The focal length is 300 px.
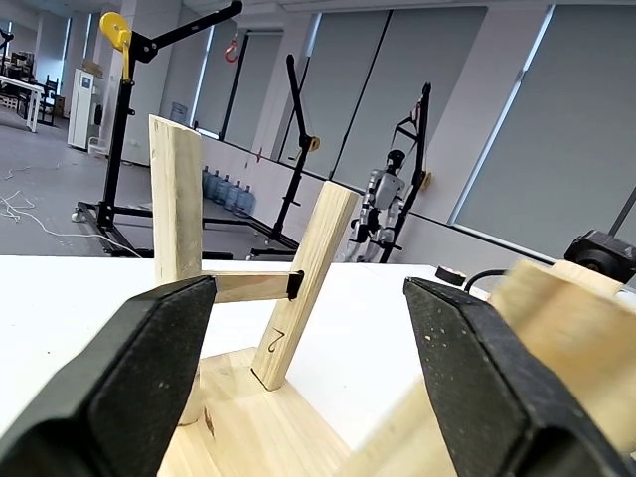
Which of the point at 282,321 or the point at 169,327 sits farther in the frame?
the point at 282,321

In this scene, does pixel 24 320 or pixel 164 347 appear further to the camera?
pixel 24 320

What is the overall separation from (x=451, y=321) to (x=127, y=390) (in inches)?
2.72

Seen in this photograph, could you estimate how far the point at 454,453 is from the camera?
0.068 metres

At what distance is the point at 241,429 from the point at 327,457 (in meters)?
0.085

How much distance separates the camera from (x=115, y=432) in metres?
0.052

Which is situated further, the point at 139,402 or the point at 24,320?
the point at 24,320

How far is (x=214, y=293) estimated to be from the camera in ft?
0.333

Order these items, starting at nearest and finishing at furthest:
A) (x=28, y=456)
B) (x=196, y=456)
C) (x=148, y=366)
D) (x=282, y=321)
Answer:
(x=28, y=456)
(x=148, y=366)
(x=196, y=456)
(x=282, y=321)

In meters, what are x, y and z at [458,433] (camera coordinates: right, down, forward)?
(0.031, 0.038, 0.066)

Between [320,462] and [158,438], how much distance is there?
0.260 meters

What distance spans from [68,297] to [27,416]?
41.7 centimetres

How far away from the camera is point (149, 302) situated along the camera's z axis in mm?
70

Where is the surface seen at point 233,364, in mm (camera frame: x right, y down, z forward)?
(-102, 125, 362)

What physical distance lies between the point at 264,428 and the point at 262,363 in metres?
0.071

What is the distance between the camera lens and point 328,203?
262 mm

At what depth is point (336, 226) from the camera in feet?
0.858

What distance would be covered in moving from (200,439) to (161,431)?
0.757ft

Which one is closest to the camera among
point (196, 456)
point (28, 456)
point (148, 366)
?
point (28, 456)

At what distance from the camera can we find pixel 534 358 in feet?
0.189

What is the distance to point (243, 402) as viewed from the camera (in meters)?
0.314

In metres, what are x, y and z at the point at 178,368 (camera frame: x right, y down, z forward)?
(-0.035, 0.027, 0.075)

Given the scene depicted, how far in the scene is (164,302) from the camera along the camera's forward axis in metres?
0.071
